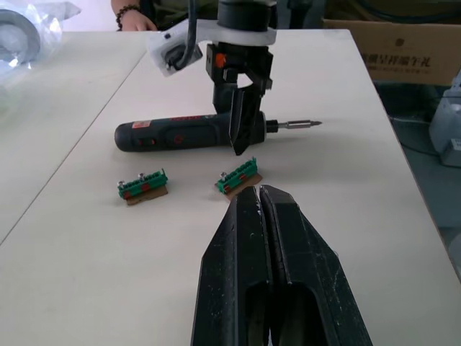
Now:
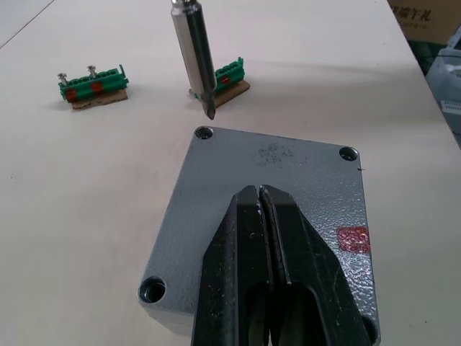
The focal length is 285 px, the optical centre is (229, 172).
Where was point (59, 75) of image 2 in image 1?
[119, 182]
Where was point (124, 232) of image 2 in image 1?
[173, 309]
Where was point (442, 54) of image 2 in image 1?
[446, 95]
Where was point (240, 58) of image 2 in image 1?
[253, 158]
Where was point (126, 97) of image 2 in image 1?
[166, 192]
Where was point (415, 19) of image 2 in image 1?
[416, 65]
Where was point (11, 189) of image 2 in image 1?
[89, 275]
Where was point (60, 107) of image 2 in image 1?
[117, 203]
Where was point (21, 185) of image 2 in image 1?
[96, 272]
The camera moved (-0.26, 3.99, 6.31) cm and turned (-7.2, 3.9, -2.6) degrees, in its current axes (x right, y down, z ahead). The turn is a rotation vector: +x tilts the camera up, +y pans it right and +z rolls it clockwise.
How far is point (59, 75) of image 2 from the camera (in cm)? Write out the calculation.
Match in image 1: (119, 182)
Lens distortion: small
Without the rotation = (119, 182) rotated by (7.2, -3.9, 2.6) degrees = (96, 140)
Parallax in y = 140 - 75 = 65 px
Pixels from centre = 140 - 172 = -32 px
Depth = (focal length * move down - pixels from centre * move ahead) / parallax = (285 * 3.99 - (-32) * 6.31) / 65 = (1137.15 - (-201.92)) / 65 = 1339.07 / 65 = 20.6 cm
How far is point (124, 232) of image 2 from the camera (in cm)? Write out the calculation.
Match in image 1: (173, 309)
Lens distortion: small
Without the rotation = (173, 309) rotated by (7.2, -3.9, 2.6) degrees = (151, 266)
Parallax in y = 266 - 232 = 34 px
Pixels from centre = 266 - 172 = 94 px
Depth = (focal length * move down - pixels from centre * move ahead) / parallax = (285 * 3.99 - 94 * 6.31) / 34 = (1137.15 - 593.14) / 34 = 544.01 / 34 = 16.0 cm
